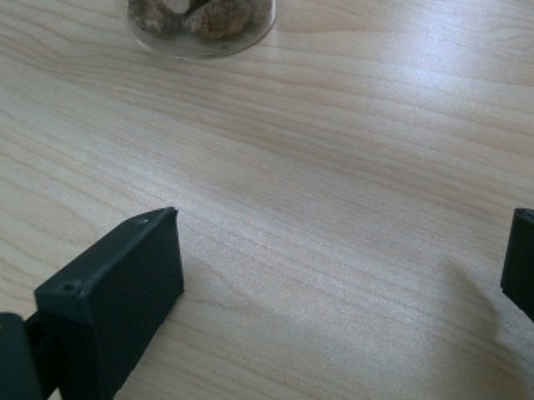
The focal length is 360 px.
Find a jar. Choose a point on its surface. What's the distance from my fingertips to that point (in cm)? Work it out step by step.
Where the fingertips would meet: at (340, 220), depth ≈ 11.2 cm
Jar: at (196, 29), depth ≈ 13.0 cm
Forward = object depth - fingertip depth = 13.0 - 11.2 = 1.8 cm
Right of the fingertips ≈ -5.0 cm
Down from the fingertips ≈ -6.8 cm
Total distance = sqrt(forward^2 + right^2 + down^2) = sqrt(1.8^2 + (-5.0)^2 + (-6.8)^2) = 8.6 cm
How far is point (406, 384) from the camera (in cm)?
9.0
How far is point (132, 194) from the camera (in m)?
0.110
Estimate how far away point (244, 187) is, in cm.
11.4
